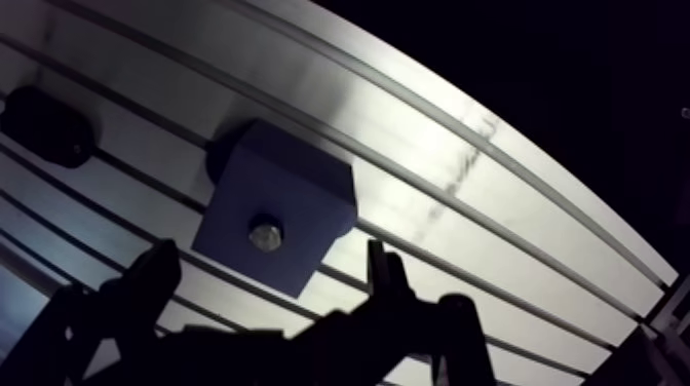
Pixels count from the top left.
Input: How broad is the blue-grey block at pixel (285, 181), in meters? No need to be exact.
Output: 0.07
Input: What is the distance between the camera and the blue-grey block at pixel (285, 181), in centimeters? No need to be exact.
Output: 21
